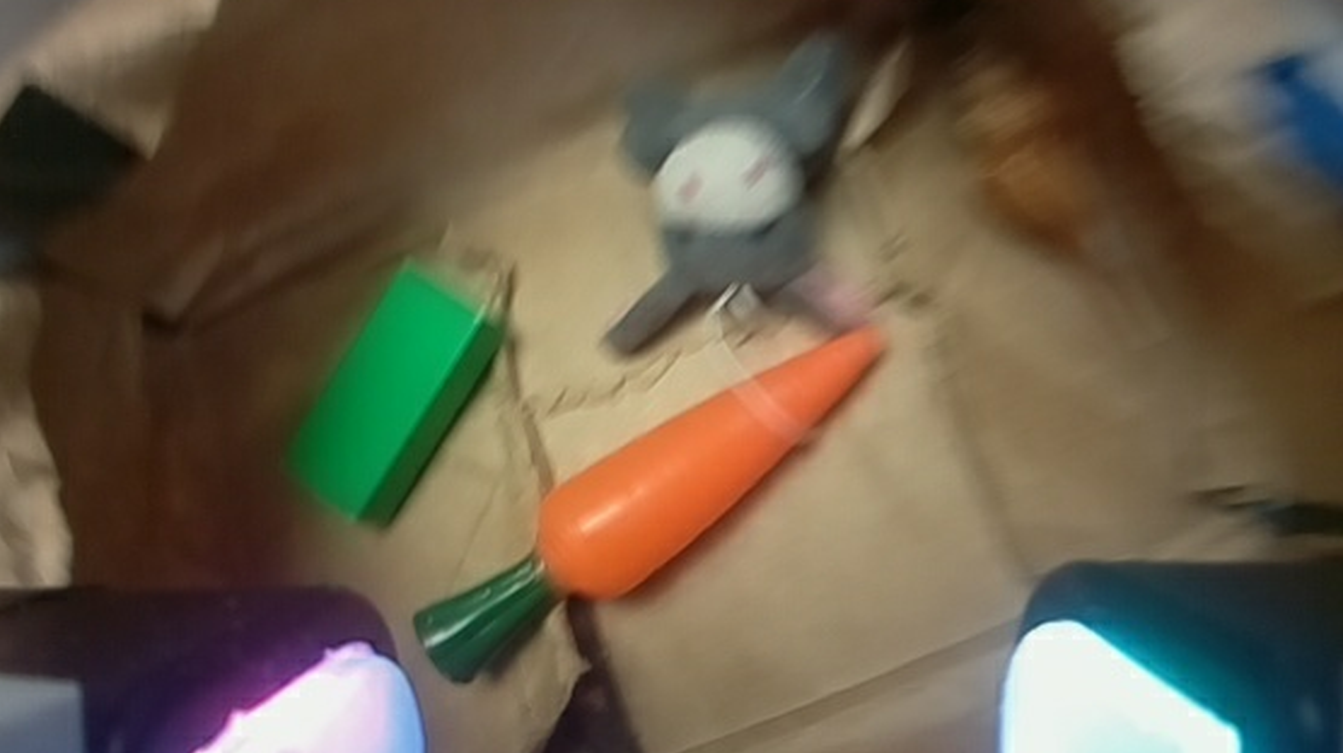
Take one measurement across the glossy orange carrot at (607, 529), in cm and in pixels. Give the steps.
Real size ≈ 12.6 cm
Endpoints: (423, 641), (863, 375)
Apparent size = sqrt((863 - 423)^2 + (641 - 375)^2) = 514 px
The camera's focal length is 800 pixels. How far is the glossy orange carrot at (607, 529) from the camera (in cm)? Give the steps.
Depth = focal length * real size / apparent size = 800 * 12.6 / 514 = 19.6 cm
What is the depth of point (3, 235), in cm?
12.6
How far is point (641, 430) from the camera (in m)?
0.218
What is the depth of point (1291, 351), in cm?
15.4
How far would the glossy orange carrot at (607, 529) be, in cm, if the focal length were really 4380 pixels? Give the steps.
Depth = focal length * real size / apparent size = 4380 * 12.6 / 514 = 107.4 cm
